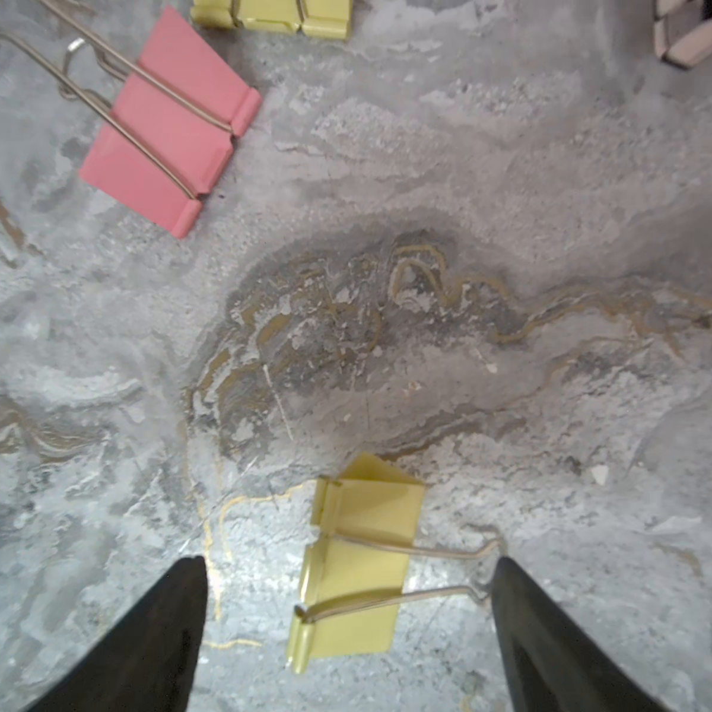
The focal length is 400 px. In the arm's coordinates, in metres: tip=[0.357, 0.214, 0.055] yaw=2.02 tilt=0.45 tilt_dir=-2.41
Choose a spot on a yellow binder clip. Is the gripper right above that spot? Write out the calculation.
Yellow binder clip: pixel (365, 505)
Spot straight below the gripper: (359, 543)
Offset right in the picture ~ 0.002 m
Offset up in the picture ~ 0.010 m
Picture right, in the arm's axes = (cos(yaw), sin(yaw)) = (cos(2.02), sin(2.02)) = (-0.434, 0.901)
Picture up, in the arm's axes = (-sin(yaw), cos(yaw)) = (-0.901, -0.434)
Move = offset right * picture right + offset up * picture up = 0.002 * (-0.434, 0.901) + 0.010 * (-0.901, -0.434) = (-0.010, -0.003) m
Goal = tip + move = (0.357, 0.214) + (-0.010, -0.003) = (0.347, 0.211) m
Length of the move = sqrt((-0.010)**2 + (-0.003)**2) = 0.010 m
Lined up (within 0.02 m)? 0.010 < 0.02, so yes
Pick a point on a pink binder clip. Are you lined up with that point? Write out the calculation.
Pink binder clip: pixel (159, 154)
Spot straight below the gripper: (359, 543)
Offset right in the picture ~ -0.061 m
Offset up in the picture ~ 0.105 m
Picture right, in the arm's axes = (cos(yaw), sin(yaw)) = (cos(2.02), sin(2.02)) = (-0.434, 0.901)
Picture up, in the arm's axes = (-sin(yaw), cos(yaw)) = (-0.901, -0.434)
Move = offset right * picture right + offset up * picture up = -0.061 * (-0.434, 0.901) + 0.105 * (-0.901, -0.434) = (-0.068, -0.101) m
Goal = tip + move = (0.357, 0.214) + (-0.068, -0.101) = (0.289, 0.113) m
Length of the move = sqrt((-0.068)**2 + (-0.101)**2) = 0.122 m
Lined up (within 0.02 m)? 0.122 >= 0.02, so no
